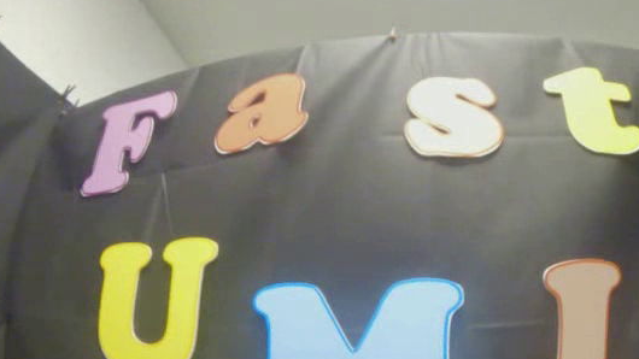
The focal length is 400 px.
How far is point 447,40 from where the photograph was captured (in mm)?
1120

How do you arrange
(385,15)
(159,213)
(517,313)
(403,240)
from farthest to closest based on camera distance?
(385,15) > (159,213) > (403,240) > (517,313)

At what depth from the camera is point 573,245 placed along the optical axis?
62.8 centimetres

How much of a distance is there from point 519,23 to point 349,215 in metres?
1.860

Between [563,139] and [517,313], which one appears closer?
[517,313]

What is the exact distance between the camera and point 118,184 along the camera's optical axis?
3.373 feet

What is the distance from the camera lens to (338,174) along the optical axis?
0.873 meters

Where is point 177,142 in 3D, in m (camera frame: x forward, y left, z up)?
(1.053, 0.401, 0.137)

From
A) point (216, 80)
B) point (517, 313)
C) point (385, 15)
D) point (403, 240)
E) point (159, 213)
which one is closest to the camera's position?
point (517, 313)

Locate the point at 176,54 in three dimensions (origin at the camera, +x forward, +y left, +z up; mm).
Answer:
(2326, 960, 971)

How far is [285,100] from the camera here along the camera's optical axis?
1.036 metres

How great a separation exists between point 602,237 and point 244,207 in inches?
30.75

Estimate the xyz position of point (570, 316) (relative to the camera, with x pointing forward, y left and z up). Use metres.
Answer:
(0.549, -0.452, -0.264)

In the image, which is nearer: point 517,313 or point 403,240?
point 517,313

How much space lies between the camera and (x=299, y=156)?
36.94 inches

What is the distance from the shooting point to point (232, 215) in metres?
0.879

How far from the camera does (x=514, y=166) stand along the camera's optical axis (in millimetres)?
784

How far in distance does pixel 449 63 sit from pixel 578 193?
1.886ft

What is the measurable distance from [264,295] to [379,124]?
522mm

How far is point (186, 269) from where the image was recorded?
0.819m

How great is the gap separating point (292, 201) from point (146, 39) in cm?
188.4

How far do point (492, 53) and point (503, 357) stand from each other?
0.974 meters

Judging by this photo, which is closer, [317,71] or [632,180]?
[632,180]
